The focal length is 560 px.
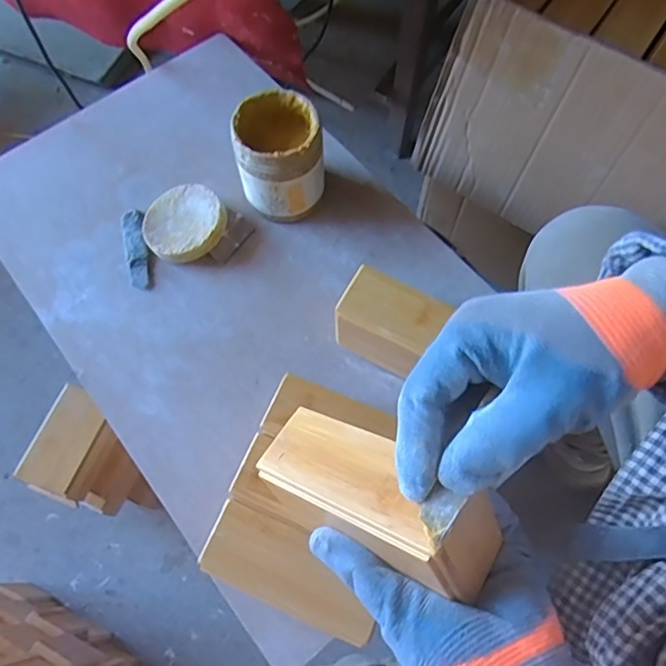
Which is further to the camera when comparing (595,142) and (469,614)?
(595,142)

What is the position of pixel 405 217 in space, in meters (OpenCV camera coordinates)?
(0.074, -0.118, 0.574)

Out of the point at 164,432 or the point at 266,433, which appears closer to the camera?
the point at 266,433

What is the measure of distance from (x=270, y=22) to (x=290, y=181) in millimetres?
230

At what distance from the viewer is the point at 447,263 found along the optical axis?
565 mm

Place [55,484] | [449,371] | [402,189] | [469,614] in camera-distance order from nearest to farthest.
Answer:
[449,371] → [469,614] → [55,484] → [402,189]

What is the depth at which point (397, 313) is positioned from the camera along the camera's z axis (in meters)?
0.46

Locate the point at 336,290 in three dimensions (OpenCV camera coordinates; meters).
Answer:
(0.004, -0.042, 0.549)

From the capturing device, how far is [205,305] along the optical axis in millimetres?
545

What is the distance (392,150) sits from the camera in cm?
109.8

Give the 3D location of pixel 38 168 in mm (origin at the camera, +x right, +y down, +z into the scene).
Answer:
(-323, -180, 614)

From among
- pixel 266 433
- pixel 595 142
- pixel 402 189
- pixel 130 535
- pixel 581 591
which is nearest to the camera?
pixel 266 433

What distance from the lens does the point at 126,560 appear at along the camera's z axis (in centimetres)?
82.1

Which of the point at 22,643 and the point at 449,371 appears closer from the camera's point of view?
the point at 449,371

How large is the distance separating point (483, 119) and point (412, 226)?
0.475 feet

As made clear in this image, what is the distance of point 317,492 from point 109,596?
25.51 inches

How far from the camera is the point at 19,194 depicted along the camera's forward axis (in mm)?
600

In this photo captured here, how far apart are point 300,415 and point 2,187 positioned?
0.47 metres

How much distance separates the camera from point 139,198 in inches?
23.47

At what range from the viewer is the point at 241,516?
1.300 feet

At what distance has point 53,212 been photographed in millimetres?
592

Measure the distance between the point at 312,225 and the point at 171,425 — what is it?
0.24 m

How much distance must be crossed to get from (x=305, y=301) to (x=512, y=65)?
303 mm
